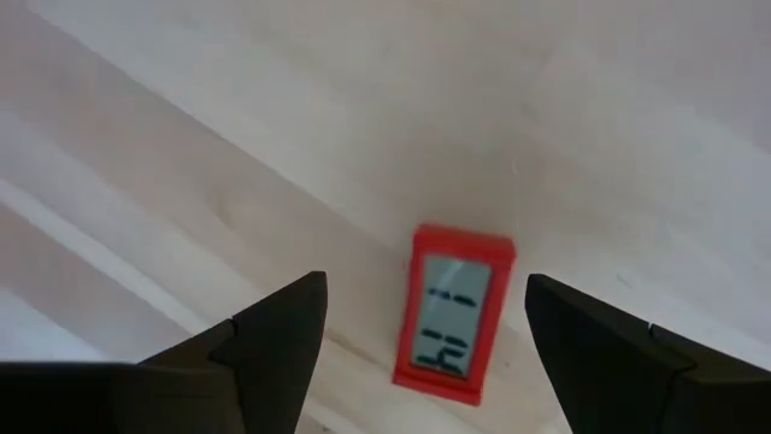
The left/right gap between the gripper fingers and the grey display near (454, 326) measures 1.4 cm to the right.
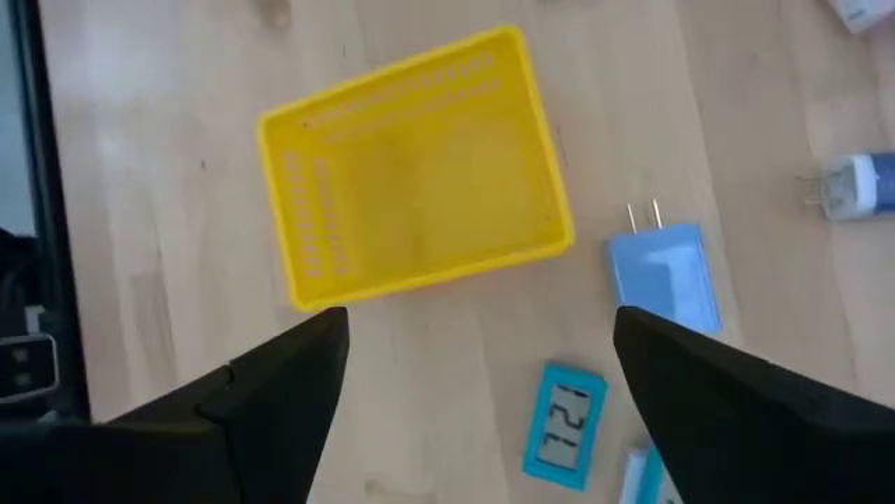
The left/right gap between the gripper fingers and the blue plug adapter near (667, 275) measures 10.0 cm to the right.
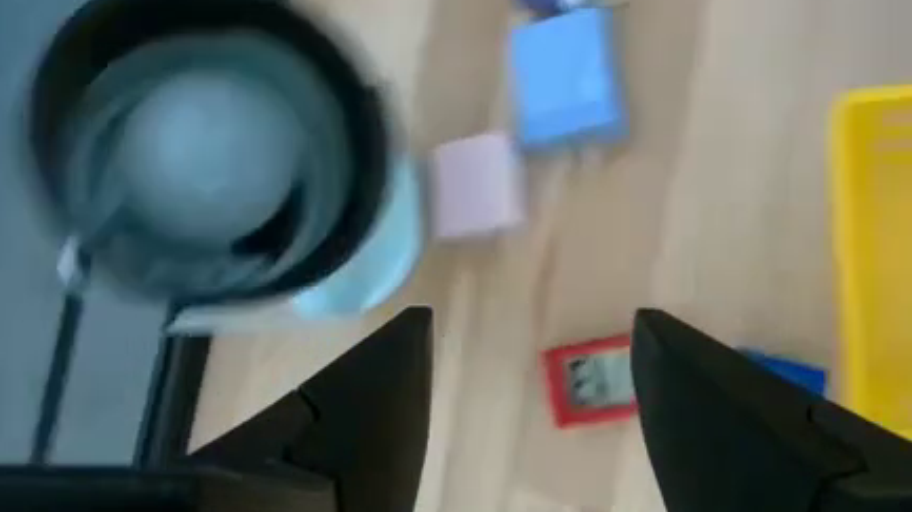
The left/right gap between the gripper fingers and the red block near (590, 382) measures 4.2 cm to the right.
